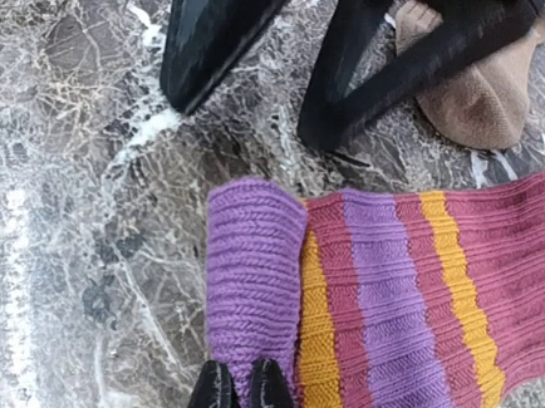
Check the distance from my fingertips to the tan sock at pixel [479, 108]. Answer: 131 millimeters
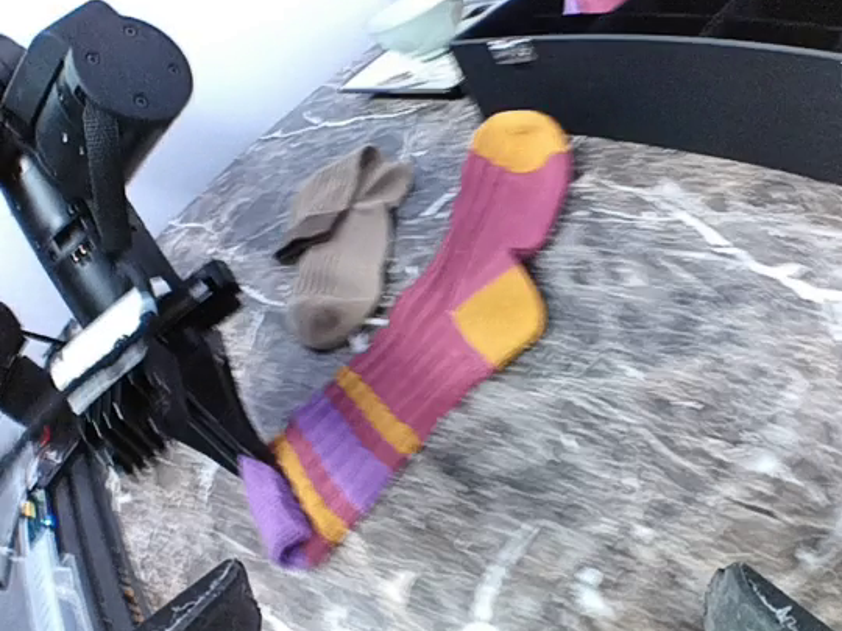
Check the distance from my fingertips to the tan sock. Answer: 324 millimeters
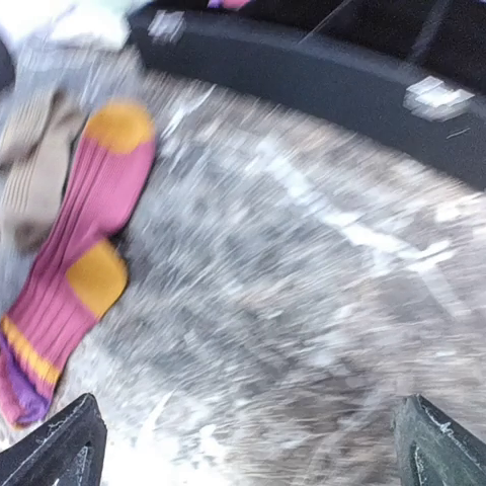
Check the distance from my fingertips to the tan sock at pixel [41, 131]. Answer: 346 millimeters
